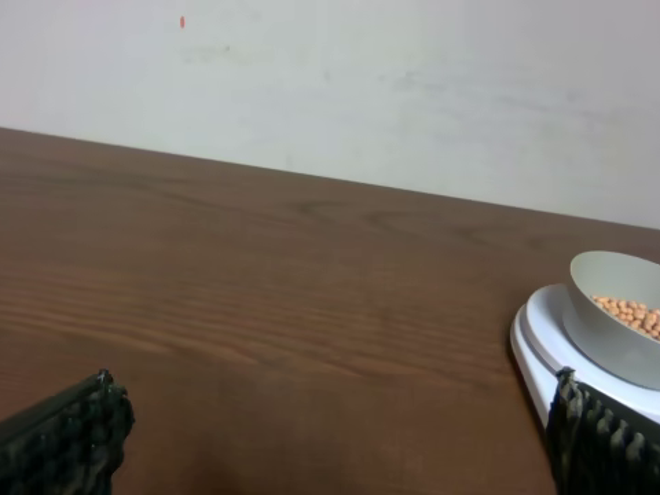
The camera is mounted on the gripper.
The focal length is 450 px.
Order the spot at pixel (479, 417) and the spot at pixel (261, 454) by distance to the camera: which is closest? the spot at pixel (261, 454)
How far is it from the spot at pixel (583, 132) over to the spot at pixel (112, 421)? ~63.8 cm
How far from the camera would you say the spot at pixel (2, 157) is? ~50.3 cm
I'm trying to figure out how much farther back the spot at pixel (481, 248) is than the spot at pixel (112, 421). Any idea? ~41.4 cm
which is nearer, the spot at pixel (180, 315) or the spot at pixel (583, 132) the spot at pixel (180, 315)
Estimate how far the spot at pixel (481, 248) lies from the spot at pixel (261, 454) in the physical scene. ~35.1 cm
